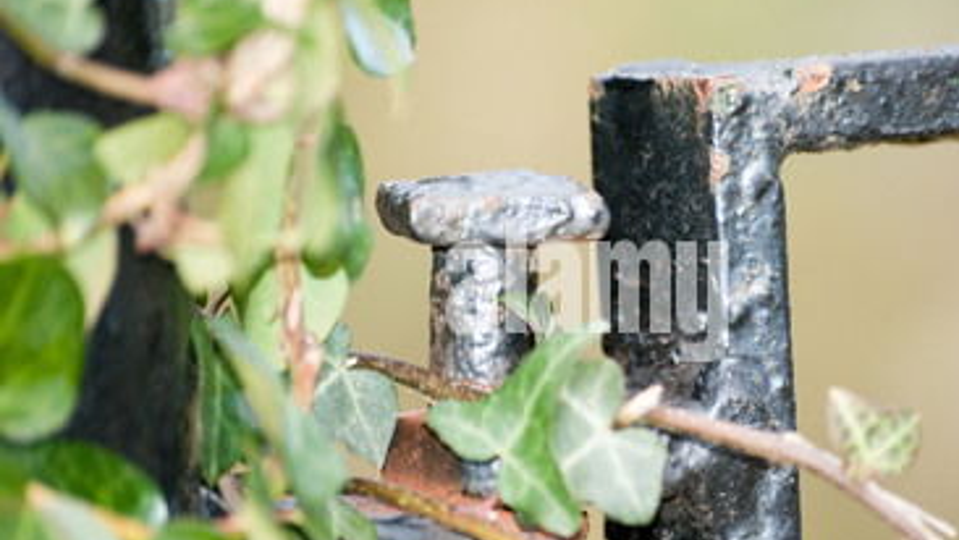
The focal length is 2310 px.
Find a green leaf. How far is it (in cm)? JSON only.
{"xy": [520, 433], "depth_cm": 31.4}
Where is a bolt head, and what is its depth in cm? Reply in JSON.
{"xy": [493, 208], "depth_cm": 33.1}
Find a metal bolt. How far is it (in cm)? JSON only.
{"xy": [486, 263], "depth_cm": 33.6}
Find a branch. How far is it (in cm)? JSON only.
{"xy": [755, 446], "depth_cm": 30.7}
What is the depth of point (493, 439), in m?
0.317
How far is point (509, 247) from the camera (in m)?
0.335
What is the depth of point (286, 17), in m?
0.266
